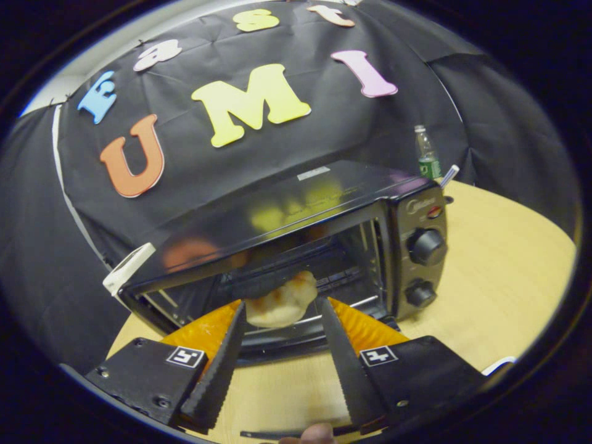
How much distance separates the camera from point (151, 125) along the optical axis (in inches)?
19.32

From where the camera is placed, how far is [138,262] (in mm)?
385

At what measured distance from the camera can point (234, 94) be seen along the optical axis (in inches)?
21.02

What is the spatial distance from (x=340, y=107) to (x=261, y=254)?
670 millimetres

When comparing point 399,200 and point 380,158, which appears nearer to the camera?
point 399,200

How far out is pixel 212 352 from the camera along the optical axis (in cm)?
6.8

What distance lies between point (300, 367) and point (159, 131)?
2.726 ft

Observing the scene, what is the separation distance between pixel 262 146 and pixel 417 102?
0.709 meters

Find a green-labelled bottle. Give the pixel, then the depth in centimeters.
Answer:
(427, 157), 44.2 centimeters

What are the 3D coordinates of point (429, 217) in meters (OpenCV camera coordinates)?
(0.122, -0.005, 0.150)

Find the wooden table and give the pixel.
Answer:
(502, 271)

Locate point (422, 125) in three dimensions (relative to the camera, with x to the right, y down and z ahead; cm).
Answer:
(54.0, -45.6, 60.0)

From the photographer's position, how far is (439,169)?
44.7 cm

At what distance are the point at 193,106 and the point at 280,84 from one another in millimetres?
321

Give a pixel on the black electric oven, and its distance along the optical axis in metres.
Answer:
(317, 209), 0.168 metres

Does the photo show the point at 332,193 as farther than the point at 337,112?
No

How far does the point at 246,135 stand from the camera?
581 millimetres

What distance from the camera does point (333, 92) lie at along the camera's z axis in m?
0.553

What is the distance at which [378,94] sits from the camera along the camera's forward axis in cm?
54.7

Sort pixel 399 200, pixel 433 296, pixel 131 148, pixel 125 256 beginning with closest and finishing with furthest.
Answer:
pixel 399 200
pixel 433 296
pixel 131 148
pixel 125 256
